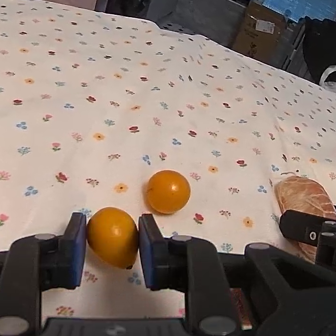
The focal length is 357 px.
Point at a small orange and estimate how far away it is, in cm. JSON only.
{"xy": [113, 236], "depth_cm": 14.2}
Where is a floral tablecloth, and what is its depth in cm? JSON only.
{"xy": [42, 86], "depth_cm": 27.6}
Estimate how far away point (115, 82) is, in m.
0.307
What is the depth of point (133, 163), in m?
0.232
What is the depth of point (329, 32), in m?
1.017
